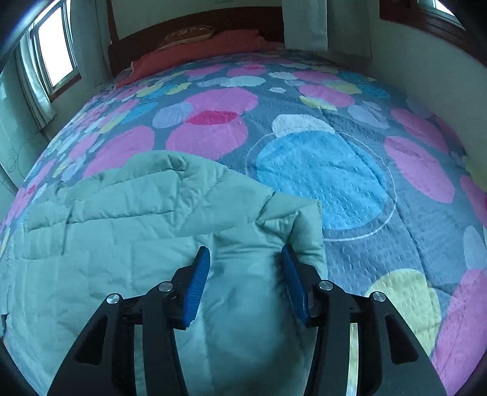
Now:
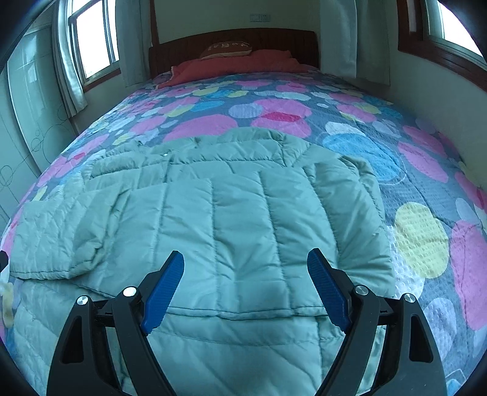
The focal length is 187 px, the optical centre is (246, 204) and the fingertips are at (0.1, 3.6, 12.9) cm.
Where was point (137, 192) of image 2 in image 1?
[43, 266]
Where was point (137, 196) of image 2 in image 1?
[42, 273]
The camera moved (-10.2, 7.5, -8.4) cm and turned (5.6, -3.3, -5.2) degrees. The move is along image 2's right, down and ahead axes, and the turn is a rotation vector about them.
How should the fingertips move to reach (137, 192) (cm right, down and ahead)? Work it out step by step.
Same point in image 1: (43, 266)
Lens distortion: too large to triangulate
Estimated depth: about 19.3 cm
Right of the camera: about -12.8 cm
Down from the camera: about -1.4 cm
Offset = (right, down, depth) - fingertips = (-12.8, -1.4, 19.3) - (0.1, 3.6, 12.9) = (-12.9, -5.0, 6.4) cm
If I closed now, would that point be between the fingertips? no
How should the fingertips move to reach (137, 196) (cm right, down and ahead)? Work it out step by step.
Same point in image 1: (42, 273)
Lens distortion: too large to triangulate
Estimated depth: about 18.6 cm
Right of the camera: about -12.3 cm
Down from the camera: about -0.9 cm
Offset = (right, down, depth) - fingertips = (-12.3, -0.9, 18.6) - (0.1, 3.6, 12.9) = (-12.4, -4.5, 5.7) cm
If I closed now, would that point be between the fingertips? no
